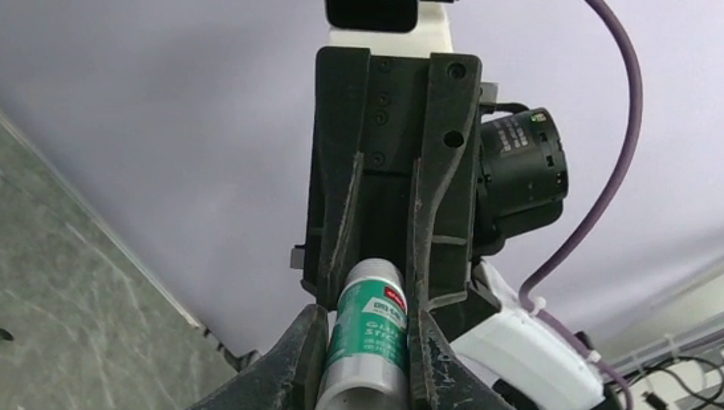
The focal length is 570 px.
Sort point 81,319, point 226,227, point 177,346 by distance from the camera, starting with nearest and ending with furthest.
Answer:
point 81,319 < point 177,346 < point 226,227

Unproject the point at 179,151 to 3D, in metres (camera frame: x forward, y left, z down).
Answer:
(0.754, 0.231, -0.066)

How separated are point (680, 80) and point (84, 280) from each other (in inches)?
30.21

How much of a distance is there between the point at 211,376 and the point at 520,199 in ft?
1.896

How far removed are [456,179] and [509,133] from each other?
0.339ft

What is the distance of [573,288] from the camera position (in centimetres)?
84.7

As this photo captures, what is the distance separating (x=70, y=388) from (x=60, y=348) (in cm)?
4.3

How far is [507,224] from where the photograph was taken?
0.345 m

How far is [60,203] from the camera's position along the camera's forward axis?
2.302ft

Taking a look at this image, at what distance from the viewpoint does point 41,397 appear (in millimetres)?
544

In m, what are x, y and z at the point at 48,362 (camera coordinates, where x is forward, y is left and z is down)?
(0.569, 0.308, 0.156)

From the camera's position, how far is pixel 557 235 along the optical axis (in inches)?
31.11

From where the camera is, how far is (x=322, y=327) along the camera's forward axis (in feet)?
0.437

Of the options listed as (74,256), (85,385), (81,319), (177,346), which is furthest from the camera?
(177,346)

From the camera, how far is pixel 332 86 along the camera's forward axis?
9.41 inches

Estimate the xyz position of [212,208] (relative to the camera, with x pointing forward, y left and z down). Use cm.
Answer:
(78.3, 19.8, 0.7)

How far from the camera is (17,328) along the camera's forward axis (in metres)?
0.563

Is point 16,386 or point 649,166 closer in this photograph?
point 16,386

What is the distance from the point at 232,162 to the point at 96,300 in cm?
23.2

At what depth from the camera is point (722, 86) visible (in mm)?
726

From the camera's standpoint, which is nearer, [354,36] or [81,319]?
[354,36]

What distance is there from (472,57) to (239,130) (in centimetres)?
54.0

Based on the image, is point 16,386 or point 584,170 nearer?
point 16,386
